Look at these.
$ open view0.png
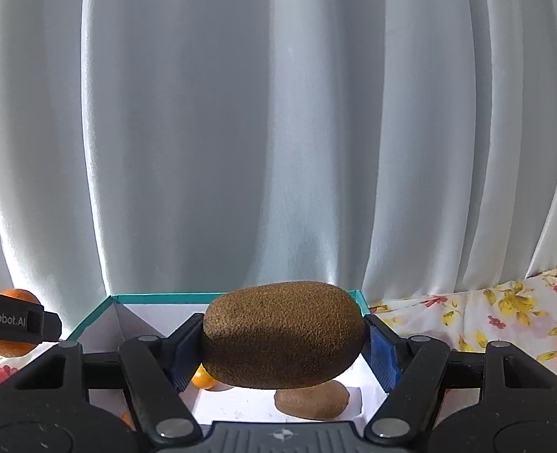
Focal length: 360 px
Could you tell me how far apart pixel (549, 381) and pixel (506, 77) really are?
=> A string stretched from pixel (549, 381) to pixel (506, 77) would measure 46.1 cm.
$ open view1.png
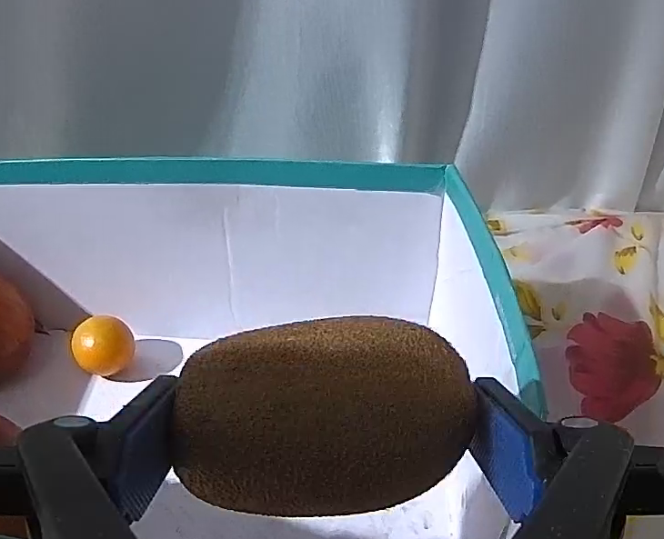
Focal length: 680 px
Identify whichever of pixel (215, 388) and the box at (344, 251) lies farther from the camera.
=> Checking pixel (215, 388) against the box at (344, 251), the farther from the camera turns out to be the box at (344, 251).
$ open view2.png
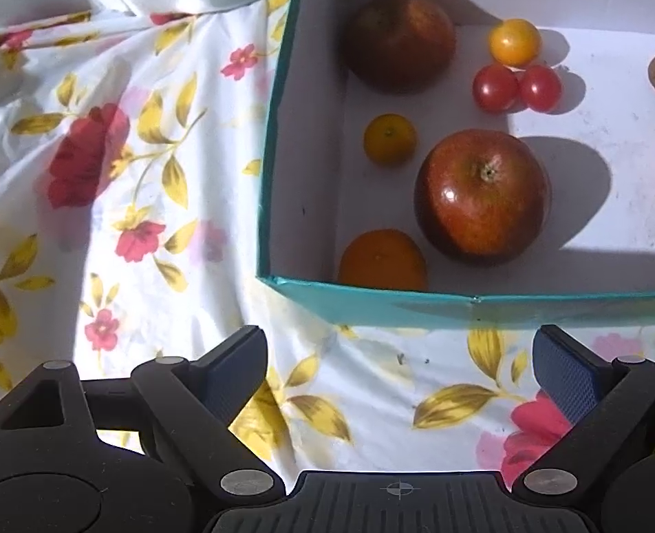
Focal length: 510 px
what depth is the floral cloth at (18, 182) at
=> The floral cloth at (18, 182) has a depth from the camera of 32.3 cm.
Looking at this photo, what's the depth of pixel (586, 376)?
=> The distance from the camera to pixel (586, 376) comes out to 10.1 cm.
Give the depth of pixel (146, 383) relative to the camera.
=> Pixel (146, 383) sits 9.4 cm from the camera.
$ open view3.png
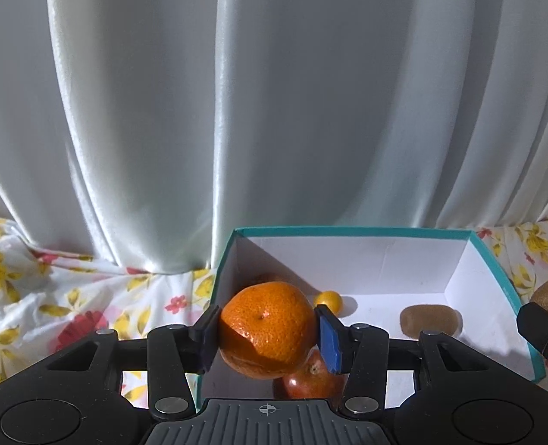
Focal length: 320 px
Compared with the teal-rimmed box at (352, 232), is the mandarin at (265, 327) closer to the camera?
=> yes
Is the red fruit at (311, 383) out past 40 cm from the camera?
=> no
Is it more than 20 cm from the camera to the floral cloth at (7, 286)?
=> yes
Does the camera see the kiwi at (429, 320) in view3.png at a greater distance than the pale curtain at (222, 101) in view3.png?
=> yes
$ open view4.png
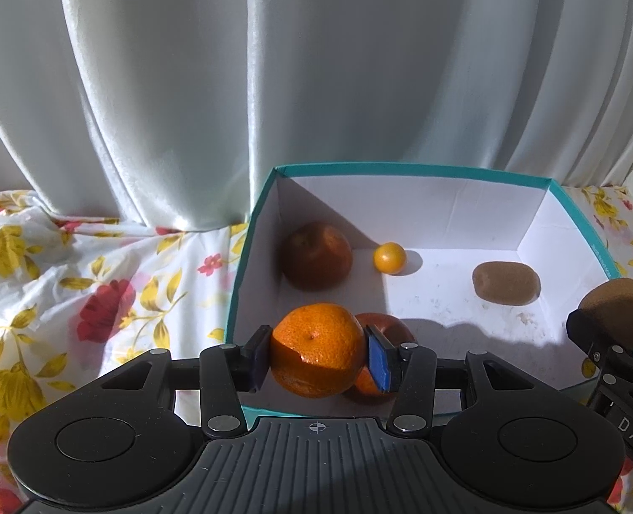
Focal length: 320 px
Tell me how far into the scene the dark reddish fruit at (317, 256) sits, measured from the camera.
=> The scene depth at the dark reddish fruit at (317, 256) is 27.8 cm.
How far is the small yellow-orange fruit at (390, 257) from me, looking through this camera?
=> In camera coordinates, the small yellow-orange fruit at (390, 257) has a depth of 30.1 cm.
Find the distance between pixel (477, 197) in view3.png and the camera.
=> The distance from the camera to pixel (477, 197) in view3.png comes out to 45.4 cm.
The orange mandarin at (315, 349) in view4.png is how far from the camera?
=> The orange mandarin at (315, 349) in view4.png sits 12.0 cm from the camera.
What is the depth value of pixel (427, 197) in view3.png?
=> The distance between the lens and pixel (427, 197) in view3.png is 43.6 cm.
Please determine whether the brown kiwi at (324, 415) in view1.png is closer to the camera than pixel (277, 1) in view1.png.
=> yes
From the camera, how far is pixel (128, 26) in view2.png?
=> Judging by eye, pixel (128, 26) in view2.png is 37.3 cm from the camera.
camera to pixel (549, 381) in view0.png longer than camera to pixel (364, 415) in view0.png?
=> no
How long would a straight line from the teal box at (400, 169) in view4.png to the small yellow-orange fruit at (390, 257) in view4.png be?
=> Measured in 3D, the distance from the teal box at (400, 169) in view4.png to the small yellow-orange fruit at (390, 257) in view4.png is 8.5 cm.
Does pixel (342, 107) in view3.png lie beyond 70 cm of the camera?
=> no
